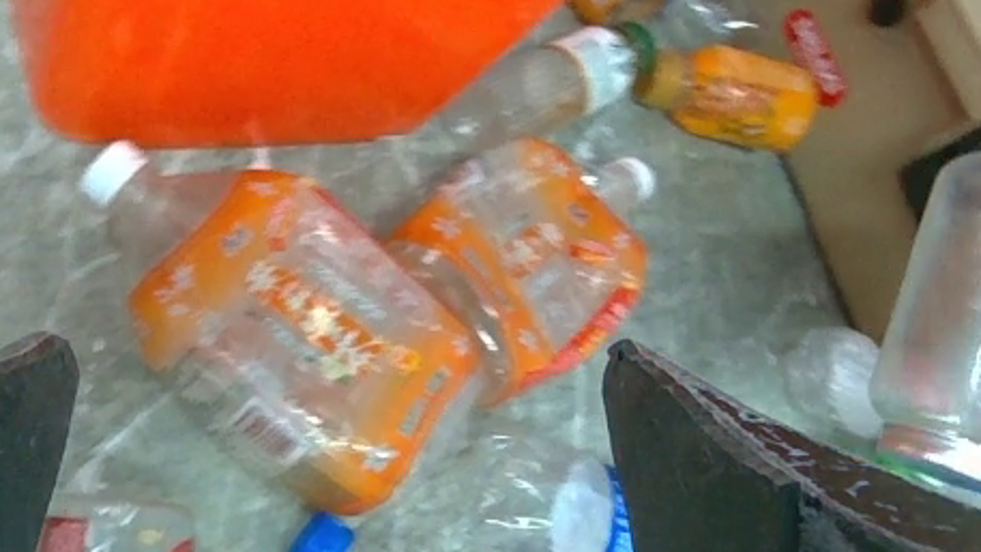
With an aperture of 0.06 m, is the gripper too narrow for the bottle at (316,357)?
yes
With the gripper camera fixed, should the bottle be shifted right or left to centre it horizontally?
right
